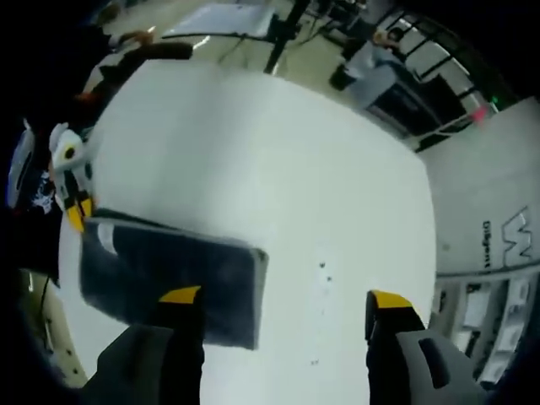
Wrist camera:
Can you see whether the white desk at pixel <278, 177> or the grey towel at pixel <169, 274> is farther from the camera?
the white desk

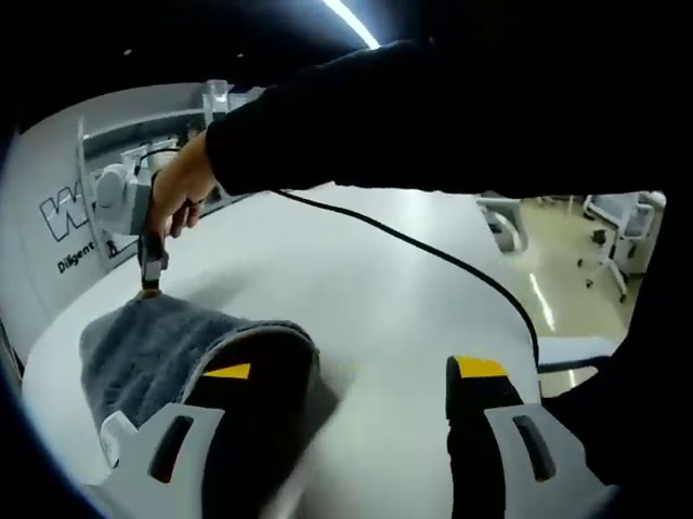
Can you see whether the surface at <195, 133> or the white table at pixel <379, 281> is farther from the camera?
the surface at <195, 133>

